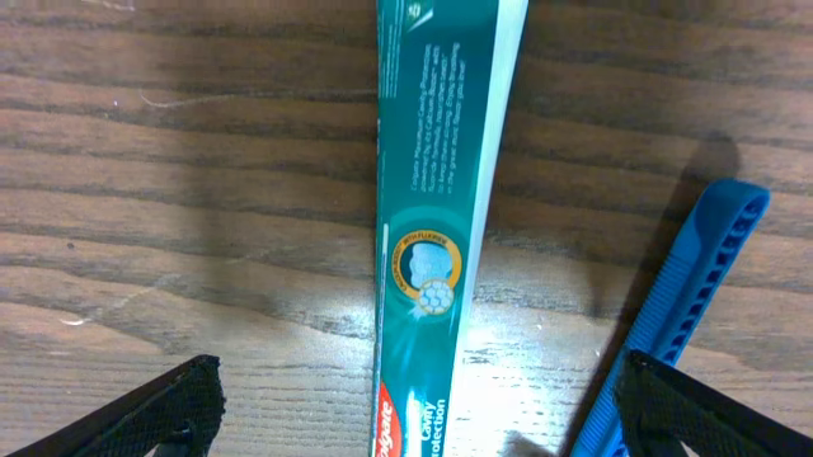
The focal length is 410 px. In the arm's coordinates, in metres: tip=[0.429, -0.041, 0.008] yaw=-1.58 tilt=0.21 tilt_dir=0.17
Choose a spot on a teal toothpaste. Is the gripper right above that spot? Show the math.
Teal toothpaste: pixel (437, 229)
Spot straight below the gripper: (406, 375)
Offset right in the picture ≈ 0.006 m
Offset up in the picture ≈ 0.036 m
Picture right, in the arm's axes = (cos(yaw), sin(yaw)) = (cos(-1.58), sin(-1.58)) = (-0.009, -1.000)
Picture up, in the arm's axes = (-sin(yaw), cos(yaw)) = (1.000, -0.009)
Move = offset right × picture right + offset up × picture up = 0.006 × (-0.009, -1.000) + 0.036 × (1.000, -0.009) = (0.036, -0.006) m
Goal = tip + move = (0.429, -0.041) + (0.036, -0.006) = (0.465, -0.047) m
Length of the move = √(0.036² + (-0.006)²) = 0.036 m
Lined up (within 0.02 m)? 0.036 ≥ 0.02, so no
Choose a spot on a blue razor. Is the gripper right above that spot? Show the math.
Blue razor: pixel (687, 305)
Spot straight below the gripper: (406, 375)
Offset right in the picture ≈ 0.064 m
Offset up in the picture ≈ 0.018 m
Picture right, in the arm's axes = (cos(yaw), sin(yaw)) = (cos(-1.58), sin(-1.58)) = (-0.009, -1.000)
Picture up, in the arm's axes = (-sin(yaw), cos(yaw)) = (1.000, -0.009)
Move = offset right × picture right + offset up × picture up = 0.064 × (-0.009, -1.000) + 0.018 × (1.000, -0.009) = (0.017, -0.064) m
Goal = tip + move = (0.429, -0.041) + (0.017, -0.064) = (0.446, -0.105) m
Length of the move = √(0.017² + (-0.064)²) = 0.066 m
Lined up (within 0.02 m)? 0.066 ≥ 0.02, so no
